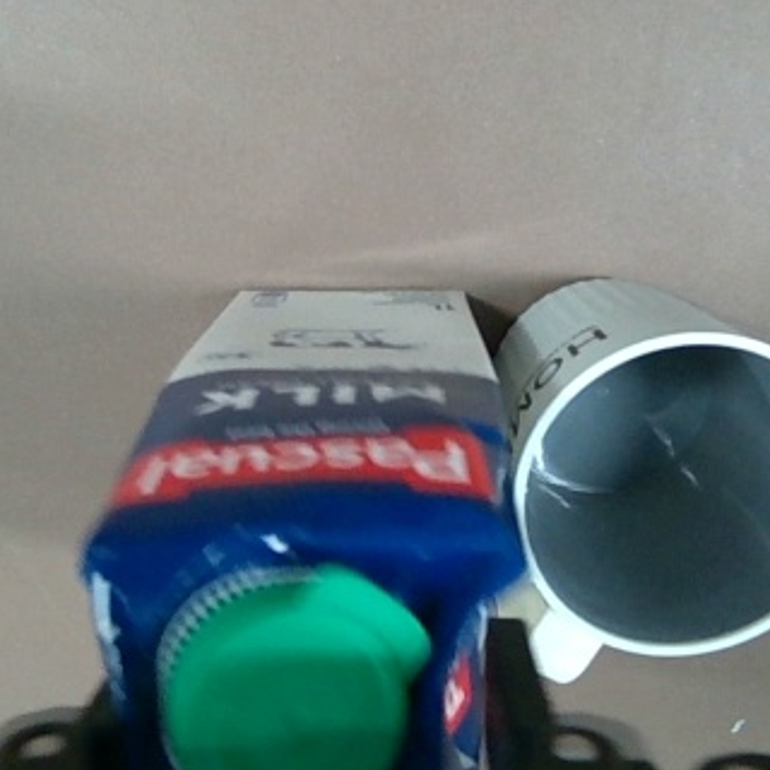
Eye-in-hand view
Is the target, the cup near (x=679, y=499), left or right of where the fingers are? right
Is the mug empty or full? Empty
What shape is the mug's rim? The mug's rim is round.
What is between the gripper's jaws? A carton of Pascual milk
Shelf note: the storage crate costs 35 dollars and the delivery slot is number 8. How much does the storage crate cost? The storage crate costs 35 dollars.
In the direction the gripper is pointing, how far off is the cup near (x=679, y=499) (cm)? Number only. 11.5
